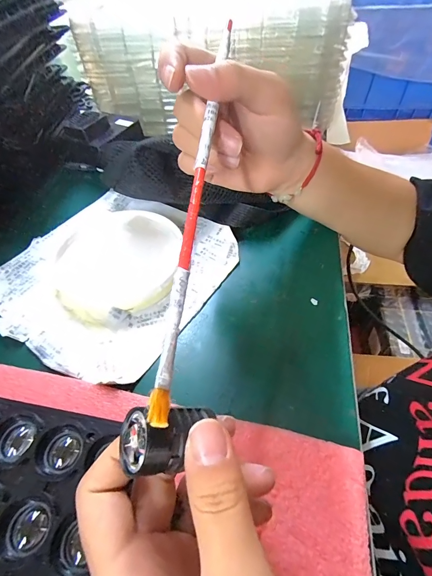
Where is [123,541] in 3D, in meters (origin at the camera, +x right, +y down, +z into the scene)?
(-0.033, 0.091, 0.110)

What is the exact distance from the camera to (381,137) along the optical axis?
3.841ft

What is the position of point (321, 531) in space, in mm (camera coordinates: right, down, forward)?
(55, 128, 161)

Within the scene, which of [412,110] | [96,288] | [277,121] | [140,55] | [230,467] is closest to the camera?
[230,467]

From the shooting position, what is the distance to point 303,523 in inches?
6.47

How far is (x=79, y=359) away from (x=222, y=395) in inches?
4.46

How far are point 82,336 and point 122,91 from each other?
342 millimetres

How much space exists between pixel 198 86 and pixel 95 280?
18.7cm

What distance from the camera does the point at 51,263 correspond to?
0.989 feet

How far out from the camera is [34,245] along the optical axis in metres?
0.321

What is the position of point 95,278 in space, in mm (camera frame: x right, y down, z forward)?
(-112, -9, 286)

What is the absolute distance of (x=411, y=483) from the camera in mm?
228

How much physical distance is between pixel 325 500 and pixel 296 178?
21.7cm

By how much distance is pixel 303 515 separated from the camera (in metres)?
0.166

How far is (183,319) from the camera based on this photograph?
25.9 centimetres

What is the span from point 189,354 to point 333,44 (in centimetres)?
38.4

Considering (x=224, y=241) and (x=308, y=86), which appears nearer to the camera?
(x=224, y=241)

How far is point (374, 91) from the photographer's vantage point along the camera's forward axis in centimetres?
106.1

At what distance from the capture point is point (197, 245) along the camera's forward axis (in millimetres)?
311

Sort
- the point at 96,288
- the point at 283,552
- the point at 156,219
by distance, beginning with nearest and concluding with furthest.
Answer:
the point at 283,552, the point at 96,288, the point at 156,219

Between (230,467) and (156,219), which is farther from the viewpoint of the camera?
(156,219)

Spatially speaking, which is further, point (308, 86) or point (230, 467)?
point (308, 86)

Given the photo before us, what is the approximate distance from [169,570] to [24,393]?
0.157 m
